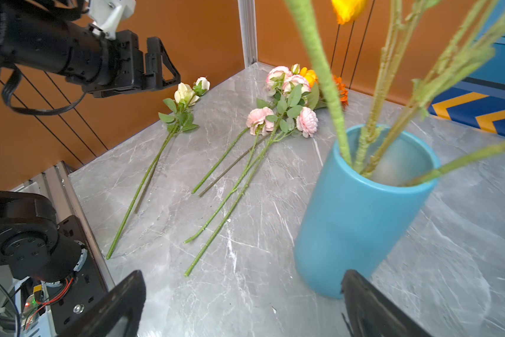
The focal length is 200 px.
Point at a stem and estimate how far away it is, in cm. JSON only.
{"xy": [245, 130], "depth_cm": 52.5}
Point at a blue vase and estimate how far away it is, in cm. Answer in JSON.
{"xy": [359, 214], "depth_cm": 15.1}
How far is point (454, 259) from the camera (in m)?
0.29
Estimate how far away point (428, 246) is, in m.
0.30
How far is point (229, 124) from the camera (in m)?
0.56
